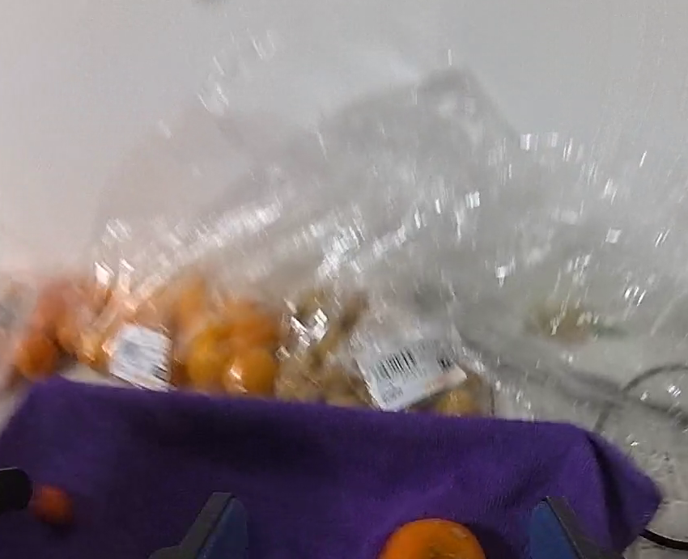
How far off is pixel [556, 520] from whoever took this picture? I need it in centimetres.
8.7
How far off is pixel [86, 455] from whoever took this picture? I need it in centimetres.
25.2
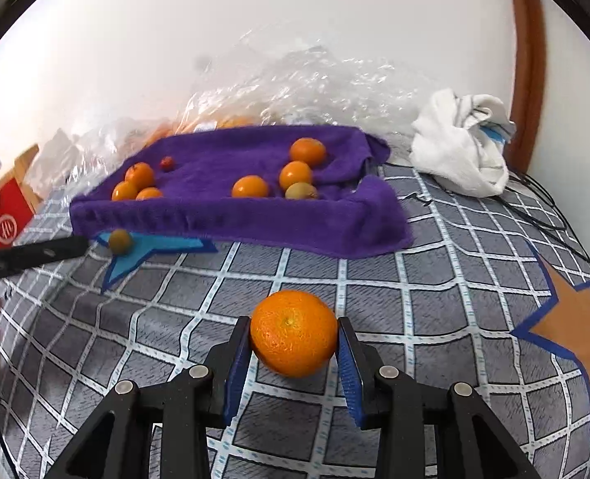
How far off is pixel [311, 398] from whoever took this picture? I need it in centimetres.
10.7
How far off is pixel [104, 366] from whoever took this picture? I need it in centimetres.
11.7
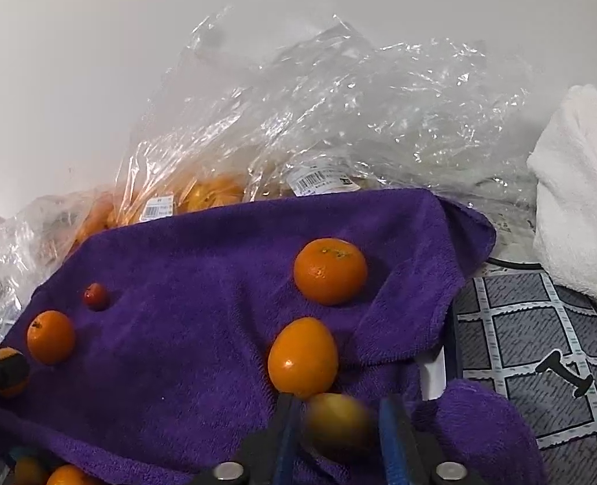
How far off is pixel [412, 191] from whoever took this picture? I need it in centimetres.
23.2
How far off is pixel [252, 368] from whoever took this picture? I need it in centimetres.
17.1
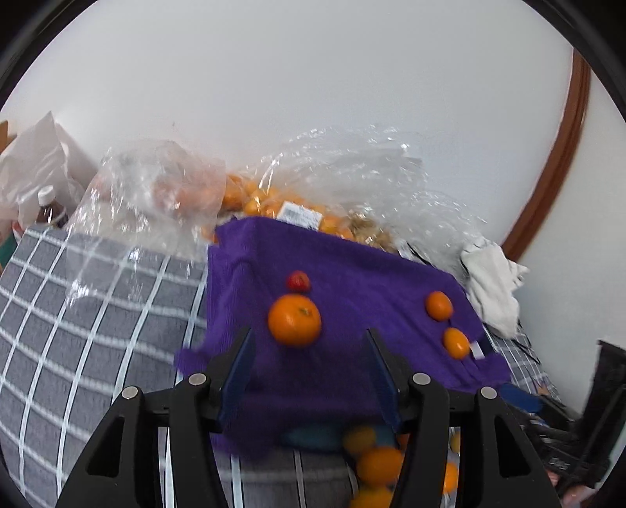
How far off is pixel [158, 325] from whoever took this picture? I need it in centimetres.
16.0
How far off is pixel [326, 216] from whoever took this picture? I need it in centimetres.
35.0
